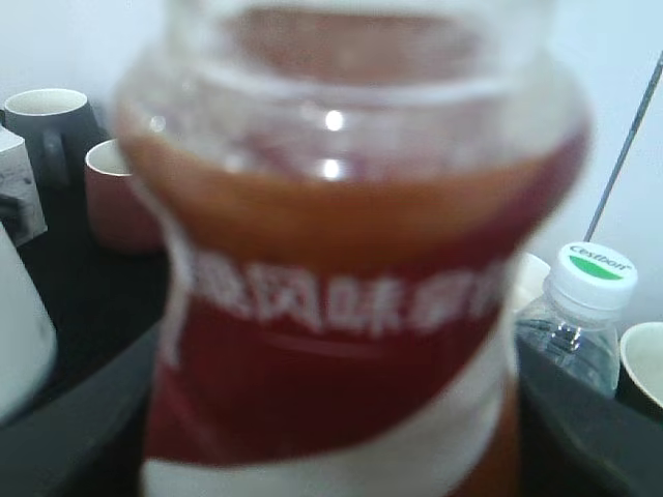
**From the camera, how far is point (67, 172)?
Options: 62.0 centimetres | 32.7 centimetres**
62.0 centimetres

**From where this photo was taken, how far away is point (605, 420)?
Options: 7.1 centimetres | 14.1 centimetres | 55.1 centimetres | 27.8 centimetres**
7.1 centimetres

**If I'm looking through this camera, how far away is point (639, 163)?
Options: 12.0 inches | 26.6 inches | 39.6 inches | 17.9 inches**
17.9 inches

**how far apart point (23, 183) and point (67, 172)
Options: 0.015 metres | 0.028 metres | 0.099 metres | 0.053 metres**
0.099 metres

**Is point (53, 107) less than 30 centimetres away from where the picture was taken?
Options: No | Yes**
No

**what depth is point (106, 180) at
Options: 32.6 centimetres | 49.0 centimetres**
49.0 centimetres

